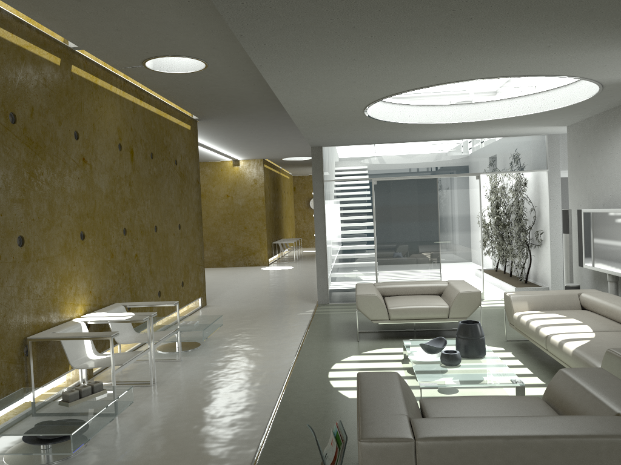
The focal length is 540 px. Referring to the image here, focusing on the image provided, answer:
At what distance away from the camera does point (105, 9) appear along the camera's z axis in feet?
14.3

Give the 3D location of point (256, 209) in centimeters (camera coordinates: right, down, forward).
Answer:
(-165, -70, 1651)

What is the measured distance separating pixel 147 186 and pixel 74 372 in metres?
2.75

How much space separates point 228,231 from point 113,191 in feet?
34.4

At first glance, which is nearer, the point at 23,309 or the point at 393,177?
the point at 23,309

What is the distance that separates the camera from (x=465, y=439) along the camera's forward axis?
2320mm

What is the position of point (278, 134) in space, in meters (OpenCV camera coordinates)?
(-0.69, -2.12, 11.64)

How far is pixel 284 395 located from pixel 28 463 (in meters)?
2.00

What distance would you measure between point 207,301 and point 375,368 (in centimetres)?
543

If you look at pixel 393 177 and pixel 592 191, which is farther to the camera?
pixel 393 177

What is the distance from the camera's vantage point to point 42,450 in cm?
332

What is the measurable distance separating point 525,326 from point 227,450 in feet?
10.7

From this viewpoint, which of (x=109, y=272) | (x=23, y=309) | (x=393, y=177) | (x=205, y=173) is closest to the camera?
(x=23, y=309)

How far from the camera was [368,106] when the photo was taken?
5784 mm

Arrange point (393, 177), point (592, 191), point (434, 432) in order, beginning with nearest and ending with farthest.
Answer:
point (434, 432) → point (592, 191) → point (393, 177)

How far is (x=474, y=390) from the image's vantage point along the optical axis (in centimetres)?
459

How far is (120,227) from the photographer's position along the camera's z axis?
6.26 metres

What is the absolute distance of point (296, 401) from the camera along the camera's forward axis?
4.51m

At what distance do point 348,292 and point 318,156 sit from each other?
238 cm

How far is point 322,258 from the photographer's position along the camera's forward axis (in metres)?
9.24

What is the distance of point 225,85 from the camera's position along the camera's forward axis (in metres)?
7.04

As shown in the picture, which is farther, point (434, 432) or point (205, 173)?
point (205, 173)

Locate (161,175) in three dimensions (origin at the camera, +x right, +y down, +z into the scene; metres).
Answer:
(-2.13, -0.82, 7.65)
